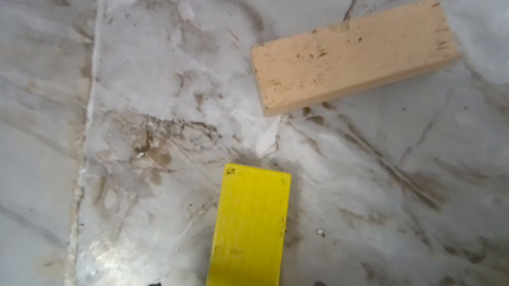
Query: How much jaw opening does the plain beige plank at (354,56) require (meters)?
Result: 0.031 m
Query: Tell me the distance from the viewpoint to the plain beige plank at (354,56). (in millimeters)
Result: 119 mm
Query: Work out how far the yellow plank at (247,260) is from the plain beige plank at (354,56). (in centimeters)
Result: 9.5 cm
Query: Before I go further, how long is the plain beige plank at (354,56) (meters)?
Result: 0.090 m
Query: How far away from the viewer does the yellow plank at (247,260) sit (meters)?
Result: 0.108 m
